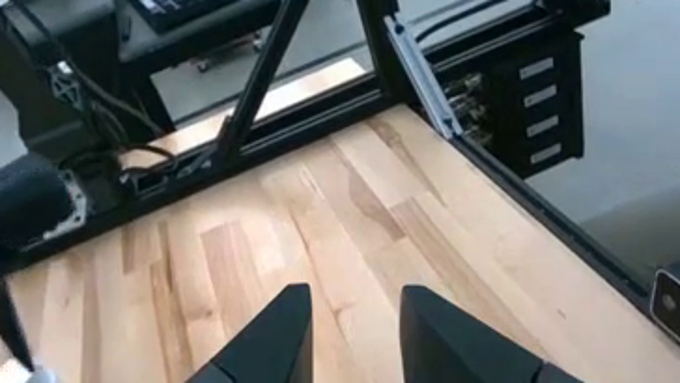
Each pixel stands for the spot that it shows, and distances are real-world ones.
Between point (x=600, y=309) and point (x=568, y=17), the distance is 0.451 meters.
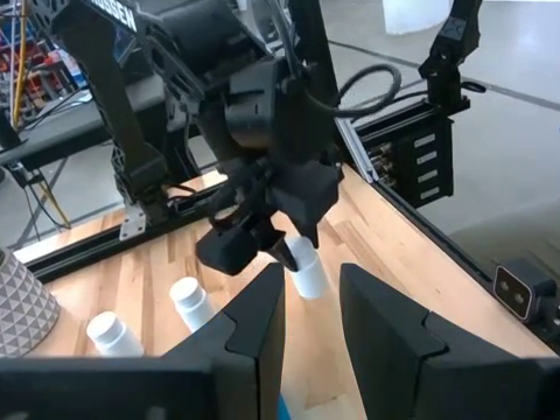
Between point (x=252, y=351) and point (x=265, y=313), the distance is 0.015 meters.
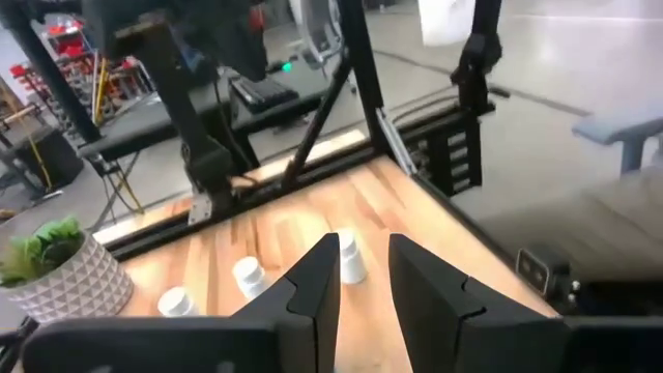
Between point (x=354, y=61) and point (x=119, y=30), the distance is 0.363 meters.
